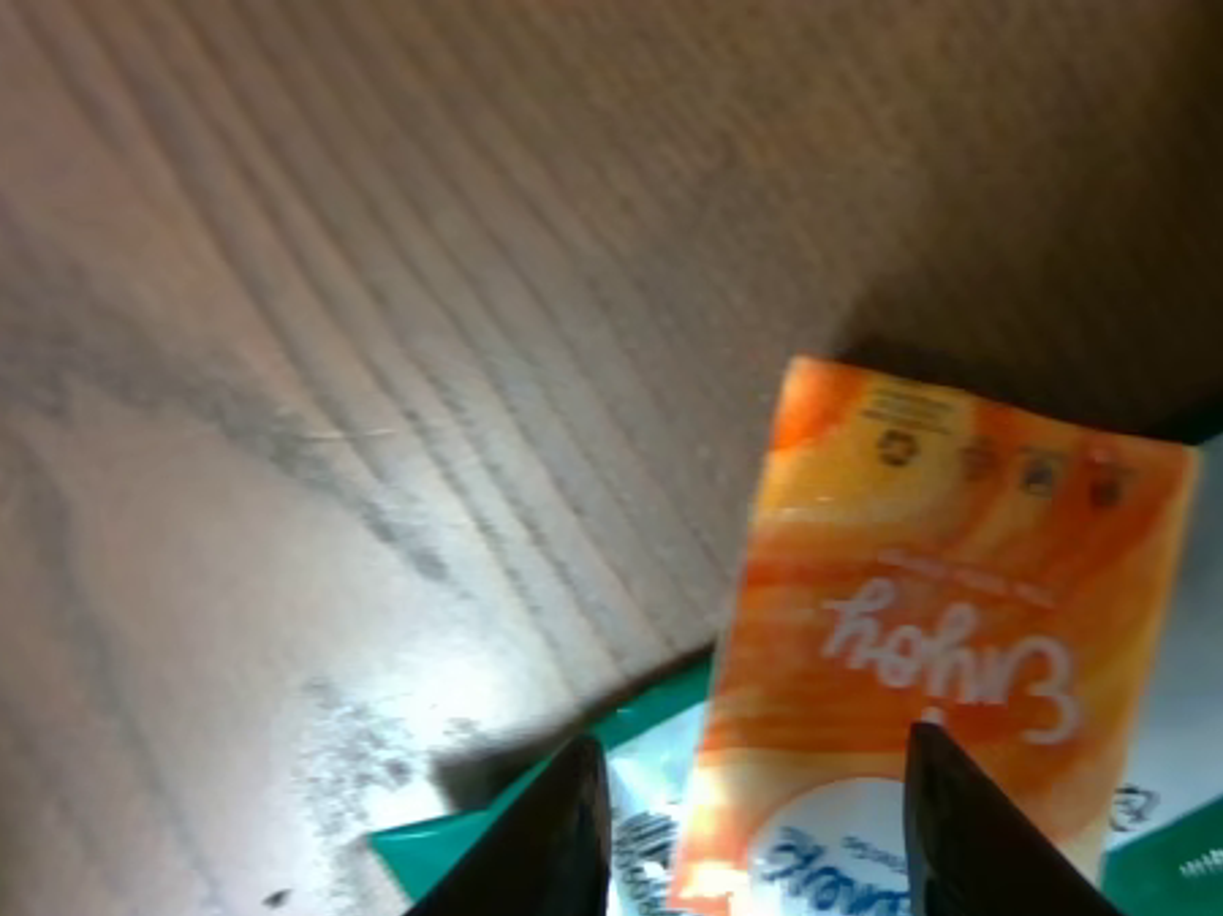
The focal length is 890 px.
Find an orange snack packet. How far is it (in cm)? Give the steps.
Location: (968, 534)
Endpoints: (729, 635), (1130, 735)
Apparent size = √((1130 - 729)² + (735 - 635)²) = 413 px
Real size ≈ 5.1 cm
Depth = focal length · real size / apparent size = 890 · 5.1 / 413 = 11.0 cm
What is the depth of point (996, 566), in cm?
10.8
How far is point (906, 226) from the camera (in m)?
0.14
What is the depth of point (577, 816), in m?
0.08
